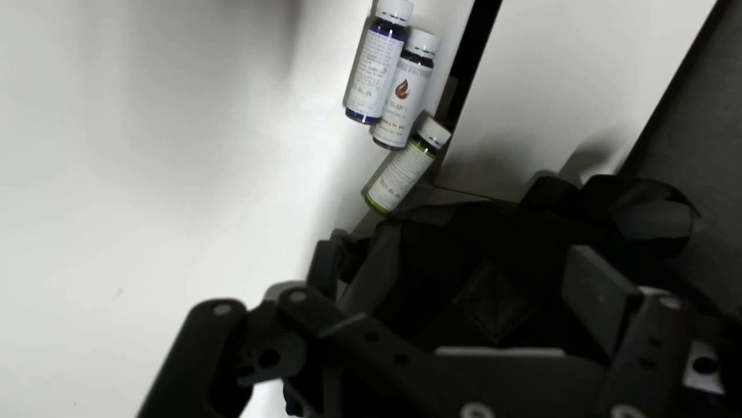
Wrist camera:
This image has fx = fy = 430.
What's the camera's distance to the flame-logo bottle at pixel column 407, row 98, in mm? about 278 mm
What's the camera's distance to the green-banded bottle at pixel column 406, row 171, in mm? about 304 mm
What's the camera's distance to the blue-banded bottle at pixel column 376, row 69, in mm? about 268 mm
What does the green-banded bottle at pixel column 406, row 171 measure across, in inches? about 0.9 in
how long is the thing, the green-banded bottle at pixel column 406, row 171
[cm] about 7.7 cm
